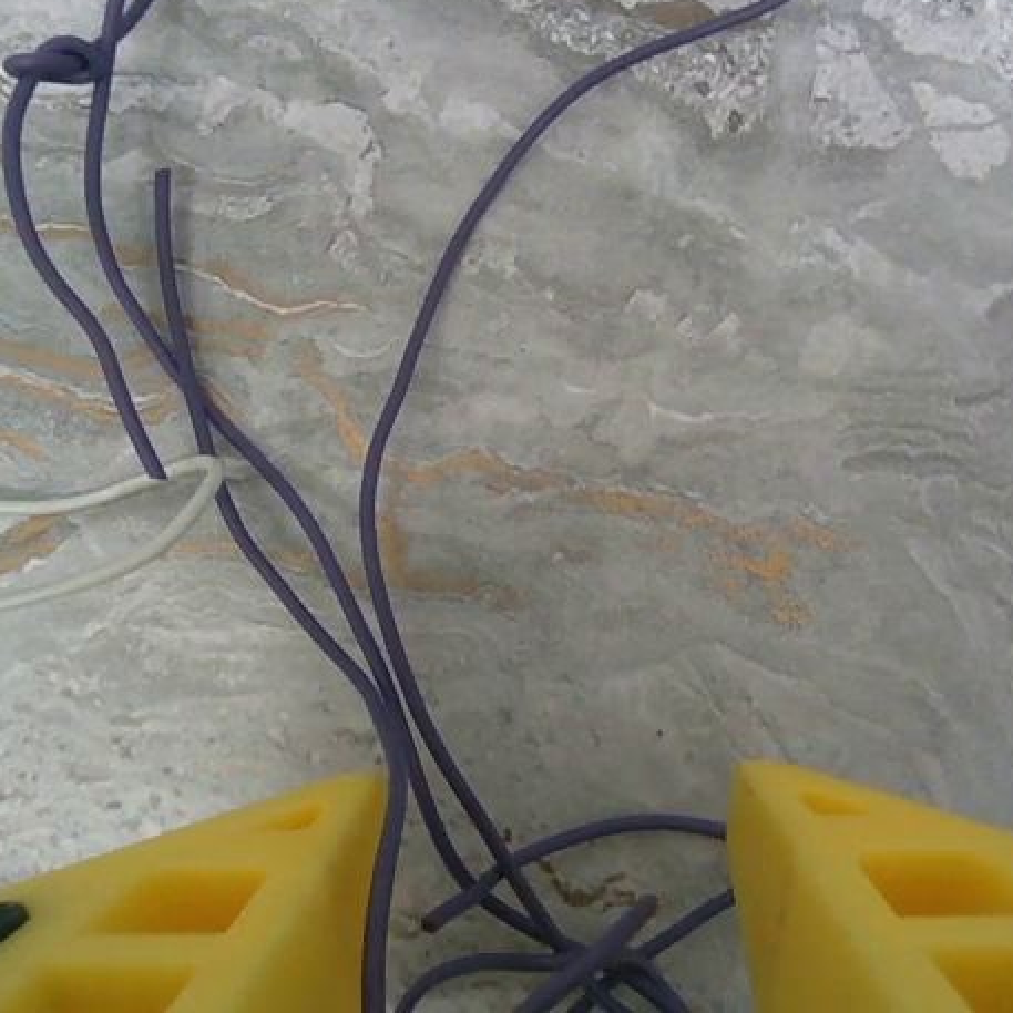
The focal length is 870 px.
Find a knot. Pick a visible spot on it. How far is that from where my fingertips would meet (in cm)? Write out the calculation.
Where the fingertips would meet: at (562, 809), depth ≈ 9.3 cm
Knot: at (69, 60), depth ≈ 11.6 cm
Ahead = object depth - fingertip depth = 11.6 - 9.3 = 2.3 cm
Right of the fingertips ≈ -6.7 cm
Down from the fingertips ≈ -9.3 cm
Straight-line distance = √(ahead² + right² + down²) = √(2.3² + (-6.7)² + (-9.3)²) = 11.7 cm
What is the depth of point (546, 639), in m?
0.114
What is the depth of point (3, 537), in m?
0.111
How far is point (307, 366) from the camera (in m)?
0.116
